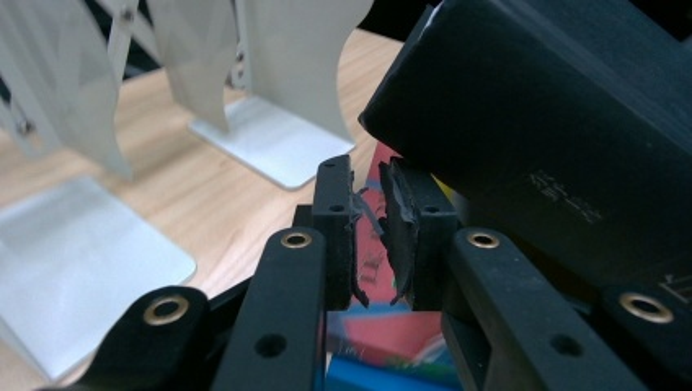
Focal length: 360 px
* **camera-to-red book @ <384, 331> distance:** 14.5 centimeters
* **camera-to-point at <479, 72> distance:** 8.1 centimeters
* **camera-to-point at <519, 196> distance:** 9.5 centimeters
